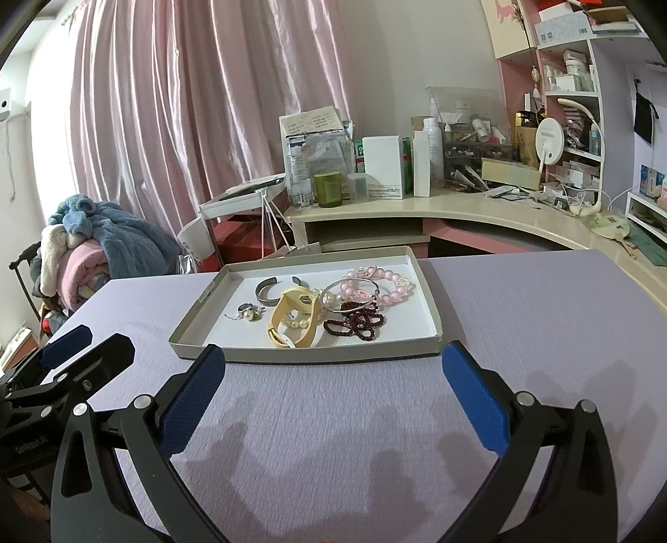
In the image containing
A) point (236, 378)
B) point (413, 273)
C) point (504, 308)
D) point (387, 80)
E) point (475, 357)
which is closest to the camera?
point (475, 357)

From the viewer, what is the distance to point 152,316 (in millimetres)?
353

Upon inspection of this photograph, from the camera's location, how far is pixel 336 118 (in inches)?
29.92

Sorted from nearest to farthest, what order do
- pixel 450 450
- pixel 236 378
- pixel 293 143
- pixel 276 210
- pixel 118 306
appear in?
pixel 450 450 < pixel 236 378 < pixel 118 306 < pixel 276 210 < pixel 293 143

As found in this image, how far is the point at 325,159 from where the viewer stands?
2.340ft

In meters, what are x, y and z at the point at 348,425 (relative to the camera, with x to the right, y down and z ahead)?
(0.012, 0.122, 0.183)

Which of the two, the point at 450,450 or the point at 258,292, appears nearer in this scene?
the point at 450,450

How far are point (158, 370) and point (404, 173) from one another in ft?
2.49

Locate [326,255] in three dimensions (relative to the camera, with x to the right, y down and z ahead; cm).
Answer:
(-1.0, -2.3, 39.1)

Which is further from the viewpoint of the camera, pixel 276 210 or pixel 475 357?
pixel 276 210

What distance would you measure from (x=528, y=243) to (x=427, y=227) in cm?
29.0

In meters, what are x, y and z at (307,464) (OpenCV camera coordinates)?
(-0.019, 0.143, 0.156)

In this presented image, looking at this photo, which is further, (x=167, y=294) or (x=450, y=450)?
(x=167, y=294)

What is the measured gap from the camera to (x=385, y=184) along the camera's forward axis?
72.2cm

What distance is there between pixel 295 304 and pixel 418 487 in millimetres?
231

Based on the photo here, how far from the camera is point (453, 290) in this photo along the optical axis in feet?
1.03

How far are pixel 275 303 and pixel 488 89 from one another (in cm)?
117.9

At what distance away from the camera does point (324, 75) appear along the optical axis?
81.0 cm

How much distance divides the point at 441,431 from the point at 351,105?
3.200 ft

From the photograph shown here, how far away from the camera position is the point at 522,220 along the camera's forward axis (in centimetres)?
51.1

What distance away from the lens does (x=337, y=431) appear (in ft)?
0.59

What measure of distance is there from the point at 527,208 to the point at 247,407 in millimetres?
782

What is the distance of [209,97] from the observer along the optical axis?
0.83 meters
